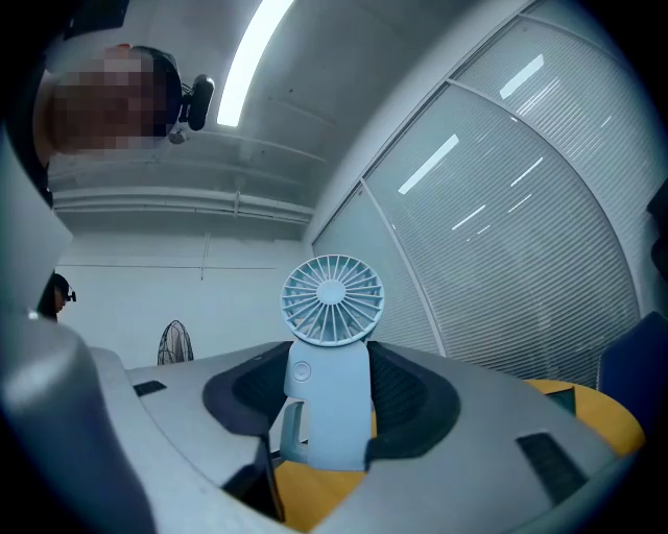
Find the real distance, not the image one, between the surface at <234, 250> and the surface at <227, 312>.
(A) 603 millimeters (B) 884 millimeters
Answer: B
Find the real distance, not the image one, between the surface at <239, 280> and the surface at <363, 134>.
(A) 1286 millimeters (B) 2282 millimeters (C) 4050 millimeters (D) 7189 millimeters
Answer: B
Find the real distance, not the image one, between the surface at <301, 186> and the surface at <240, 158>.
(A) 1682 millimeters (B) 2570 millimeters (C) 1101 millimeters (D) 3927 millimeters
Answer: C
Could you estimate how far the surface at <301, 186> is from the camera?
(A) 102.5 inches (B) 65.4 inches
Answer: A
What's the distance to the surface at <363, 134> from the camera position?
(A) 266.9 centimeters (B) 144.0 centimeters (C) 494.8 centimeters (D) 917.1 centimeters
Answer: B
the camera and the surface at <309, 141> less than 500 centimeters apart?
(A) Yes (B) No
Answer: A
